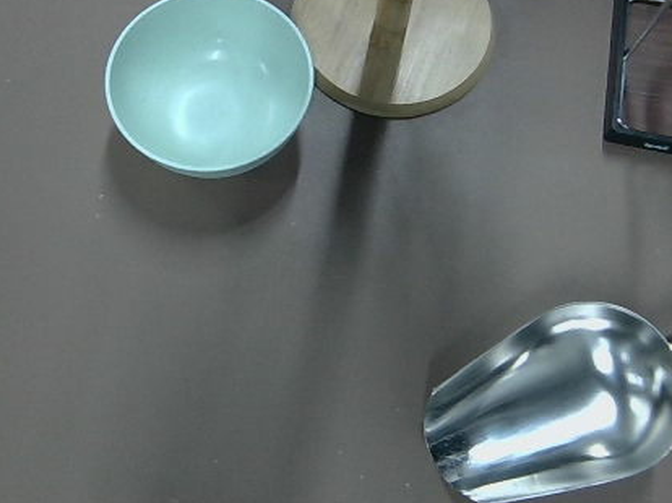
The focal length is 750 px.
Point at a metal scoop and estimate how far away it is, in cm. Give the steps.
Position in the image: (575, 403)
Endpoints: (608, 304), (643, 469)
Size in the image = √((643 − 608)² + (469 − 304)²) = 169 px
Actual size ≈ 9.1 cm
Distance from the camera = focal length × actual size ÷ size in the image = 750 × 9.1 ÷ 169 = 40.4 cm
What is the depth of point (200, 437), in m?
0.454
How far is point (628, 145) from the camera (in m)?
0.523
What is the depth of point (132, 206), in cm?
51.0
